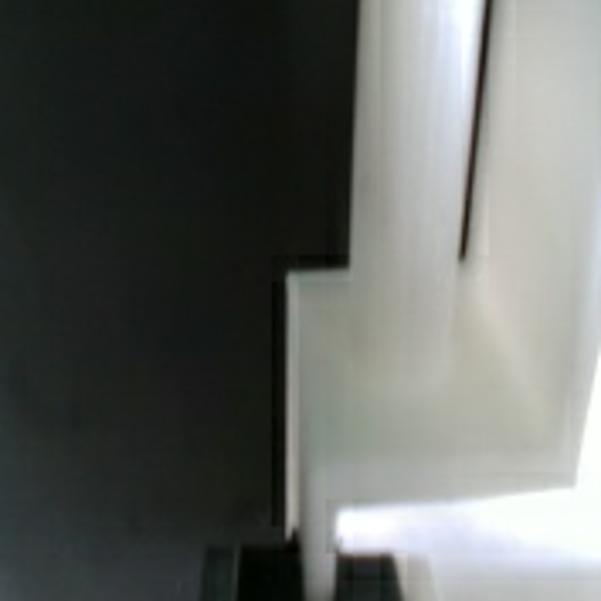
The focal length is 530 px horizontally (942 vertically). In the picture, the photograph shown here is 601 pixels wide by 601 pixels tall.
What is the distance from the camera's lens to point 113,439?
144 millimetres

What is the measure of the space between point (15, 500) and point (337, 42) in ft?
0.370

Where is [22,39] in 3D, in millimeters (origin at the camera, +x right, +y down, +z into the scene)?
(-61, -32, 115)

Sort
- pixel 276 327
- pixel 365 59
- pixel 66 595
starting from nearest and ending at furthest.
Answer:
pixel 365 59, pixel 276 327, pixel 66 595

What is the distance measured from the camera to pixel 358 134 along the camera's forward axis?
0.119 meters

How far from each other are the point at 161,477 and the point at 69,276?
0.040 m

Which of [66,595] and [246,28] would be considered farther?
[66,595]

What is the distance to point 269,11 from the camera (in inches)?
4.58

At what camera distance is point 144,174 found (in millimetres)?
125

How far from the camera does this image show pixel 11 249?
0.128m

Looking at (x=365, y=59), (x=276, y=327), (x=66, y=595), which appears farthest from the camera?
(x=66, y=595)

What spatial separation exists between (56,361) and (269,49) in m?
0.072

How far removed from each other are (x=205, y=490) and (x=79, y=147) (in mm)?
62

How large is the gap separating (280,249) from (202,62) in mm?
31

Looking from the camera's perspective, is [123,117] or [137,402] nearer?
[123,117]

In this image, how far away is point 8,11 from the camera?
0.372 ft

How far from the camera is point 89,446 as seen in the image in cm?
14.4

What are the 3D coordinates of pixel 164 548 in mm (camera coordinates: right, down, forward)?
(-40, 41, 155)

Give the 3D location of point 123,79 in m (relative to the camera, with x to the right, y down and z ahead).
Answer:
(-0.039, -0.028, 0.119)

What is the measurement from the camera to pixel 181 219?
0.420 feet

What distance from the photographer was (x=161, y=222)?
0.128 metres

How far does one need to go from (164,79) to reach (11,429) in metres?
0.071

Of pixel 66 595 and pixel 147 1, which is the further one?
pixel 66 595
